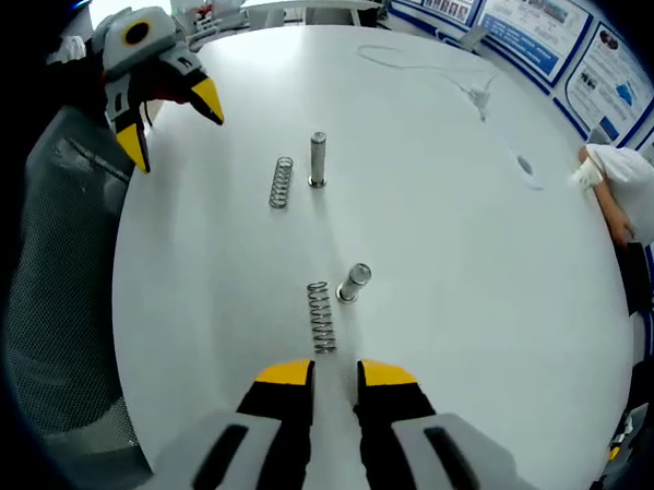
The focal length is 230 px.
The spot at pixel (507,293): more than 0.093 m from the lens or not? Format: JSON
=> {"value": true}
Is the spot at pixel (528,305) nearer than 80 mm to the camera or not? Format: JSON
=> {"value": false}
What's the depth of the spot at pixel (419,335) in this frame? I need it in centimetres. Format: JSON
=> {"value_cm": 16.2}
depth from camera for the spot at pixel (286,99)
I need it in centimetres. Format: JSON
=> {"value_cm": 26.9}
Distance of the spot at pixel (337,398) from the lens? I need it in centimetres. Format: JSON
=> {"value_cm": 14.1}
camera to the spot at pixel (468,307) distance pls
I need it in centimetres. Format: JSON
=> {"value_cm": 17.2}
